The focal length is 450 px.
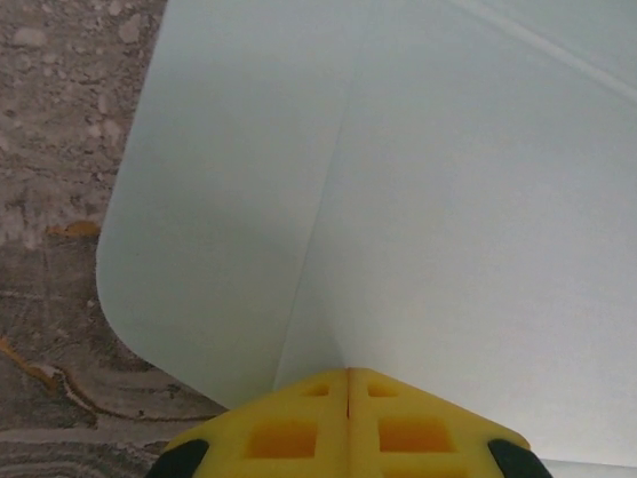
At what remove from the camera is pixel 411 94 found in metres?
0.099

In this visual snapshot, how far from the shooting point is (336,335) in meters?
0.096

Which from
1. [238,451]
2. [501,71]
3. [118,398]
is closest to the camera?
[238,451]

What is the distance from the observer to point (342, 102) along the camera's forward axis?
0.094 meters

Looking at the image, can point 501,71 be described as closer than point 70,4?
No

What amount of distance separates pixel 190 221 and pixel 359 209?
3.5 cm

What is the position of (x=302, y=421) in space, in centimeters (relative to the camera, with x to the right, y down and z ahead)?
(-0.2, 2.8, 7.1)

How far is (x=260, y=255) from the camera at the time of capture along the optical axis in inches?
3.54

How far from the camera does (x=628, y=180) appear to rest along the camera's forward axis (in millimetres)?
122

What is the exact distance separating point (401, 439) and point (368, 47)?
0.077m

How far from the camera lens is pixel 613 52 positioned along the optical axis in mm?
117

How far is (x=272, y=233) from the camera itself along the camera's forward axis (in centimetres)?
9.1

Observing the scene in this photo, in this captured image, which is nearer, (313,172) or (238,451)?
(238,451)

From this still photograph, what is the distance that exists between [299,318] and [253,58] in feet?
0.173

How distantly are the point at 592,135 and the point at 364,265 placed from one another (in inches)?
2.97

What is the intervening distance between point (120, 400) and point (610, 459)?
0.438 ft

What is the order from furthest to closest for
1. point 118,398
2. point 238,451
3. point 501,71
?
point 501,71 > point 118,398 > point 238,451

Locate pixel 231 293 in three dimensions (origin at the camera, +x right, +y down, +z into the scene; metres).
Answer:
(-0.017, 0.011, 0.089)

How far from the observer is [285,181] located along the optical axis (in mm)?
91

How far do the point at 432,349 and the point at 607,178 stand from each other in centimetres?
7.0

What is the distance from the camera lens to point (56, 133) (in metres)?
0.078

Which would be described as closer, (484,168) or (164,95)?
(164,95)

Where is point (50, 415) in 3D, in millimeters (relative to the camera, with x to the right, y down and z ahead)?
(-47, 31, 81)
